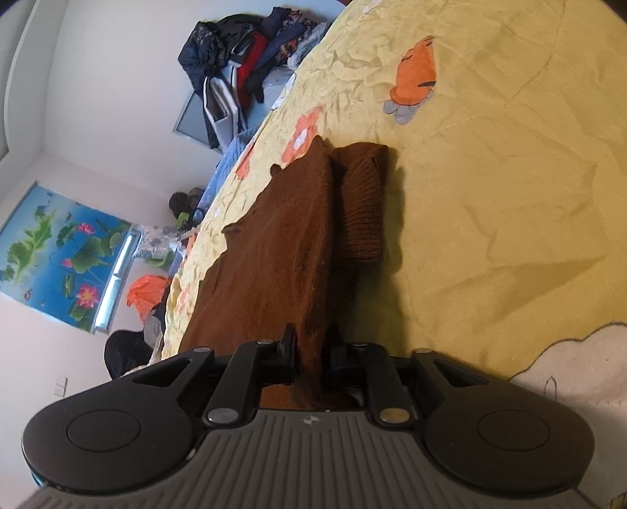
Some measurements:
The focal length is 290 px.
- Which lies at the greater depth: pixel [337, 488] or the ribbed sleeve located at [363, 207]? Answer in a sentence.
- Comparing pixel [337, 488] with the ribbed sleeve located at [363, 207], the object at greater depth is the ribbed sleeve located at [363, 207].
- Camera distance of pixel [519, 128]? Answer in a sentence.
- The distance from the camera to pixel [519, 128] is 9.5 cm.
- Compute the depth of pixel [159, 87] in camera coordinates. Answer in a sentence.
- Relative to the camera, pixel [159, 87] sits at a depth of 203.7 cm.
- Is pixel [293, 113] nearer the camera than pixel [79, 252], or is it the reverse? Answer in a sentence.
- Weighing pixel [293, 113] against pixel [79, 252] for camera distance, the nearer is pixel [293, 113].
- In the actual world, the ribbed sleeve located at [363, 207] is how far from pixel [159, 87]? Answer in a sentence.
- The distance from the ribbed sleeve located at [363, 207] to pixel [159, 87] is 282.9 cm.
- What is the distance between pixel [79, 252] and pixel [302, 417], measured point to point? Answer in a sentence.
- Taking depth into account, pixel [79, 252] and pixel [302, 417] are 298.5 cm apart.
- In this picture, how far from the camera is pixel [515, 371]? Answer in a sentence.
- Seen from the camera, pixel [515, 371] lies at a depth of 7.5 cm.
- how far pixel [337, 488] from pixel [293, 113]
Answer in a sentence.
- distance from pixel [337, 488] to pixel [293, 113] is roughly 48.9 cm
